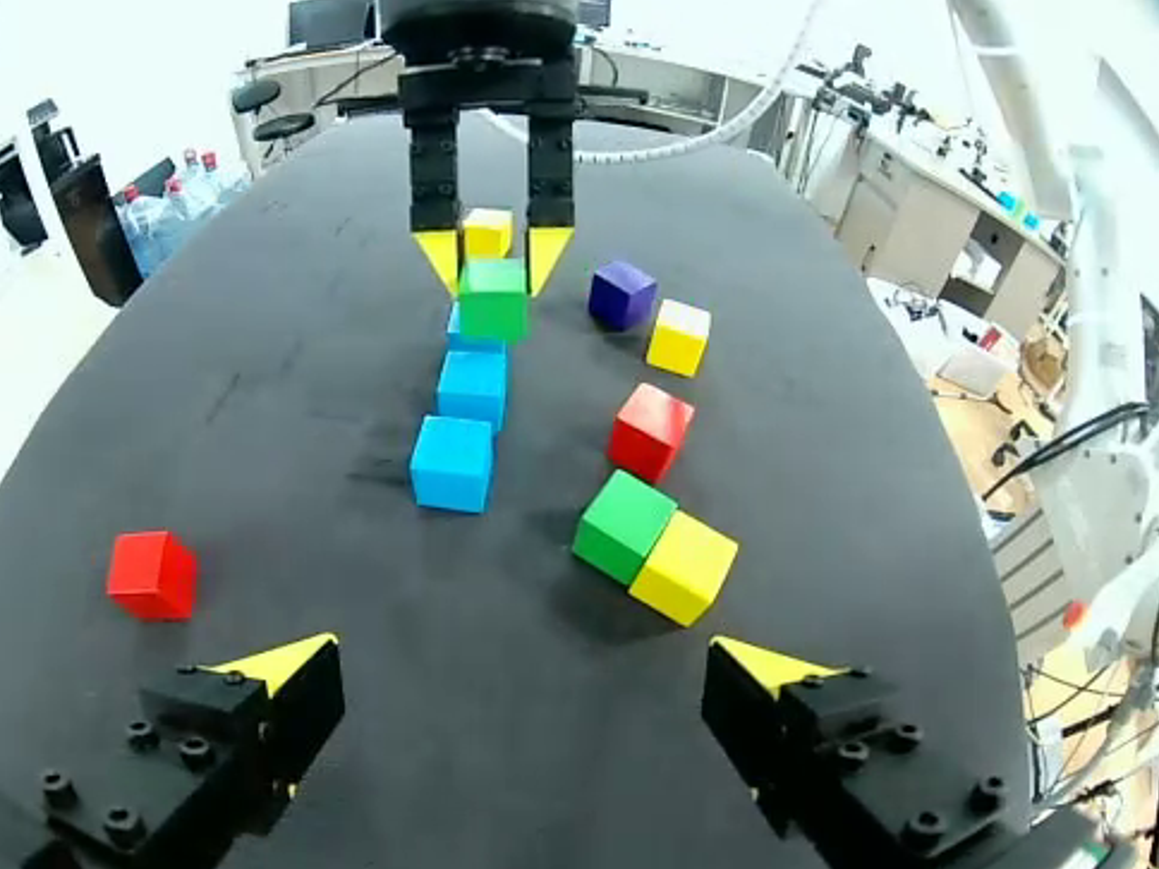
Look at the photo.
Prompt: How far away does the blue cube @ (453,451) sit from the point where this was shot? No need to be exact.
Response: 0.21 metres

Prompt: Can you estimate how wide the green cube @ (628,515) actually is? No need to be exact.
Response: 0.03 metres

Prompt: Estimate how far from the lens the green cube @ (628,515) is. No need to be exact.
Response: 0.20 metres

